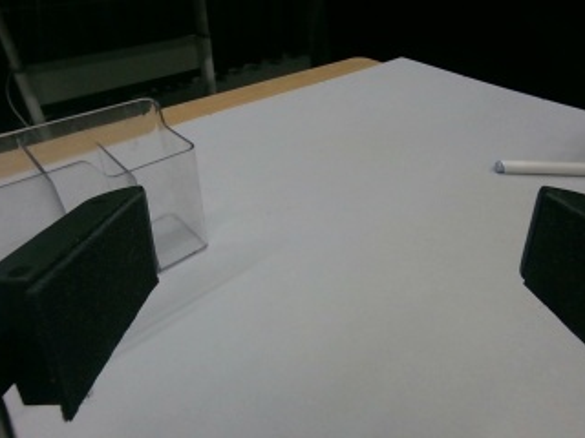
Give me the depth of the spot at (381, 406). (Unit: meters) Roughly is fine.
The camera is 0.21 meters from the spot at (381, 406).
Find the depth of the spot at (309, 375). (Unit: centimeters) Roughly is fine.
I'd estimate 22 centimeters.
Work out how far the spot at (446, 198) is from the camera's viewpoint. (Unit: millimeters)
Depth: 365 millimeters.
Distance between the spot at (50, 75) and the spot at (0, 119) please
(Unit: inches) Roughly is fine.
I'd say 10 inches.
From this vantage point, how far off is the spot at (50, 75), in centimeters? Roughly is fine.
I'd estimate 163 centimeters.
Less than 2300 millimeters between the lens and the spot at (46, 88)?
yes
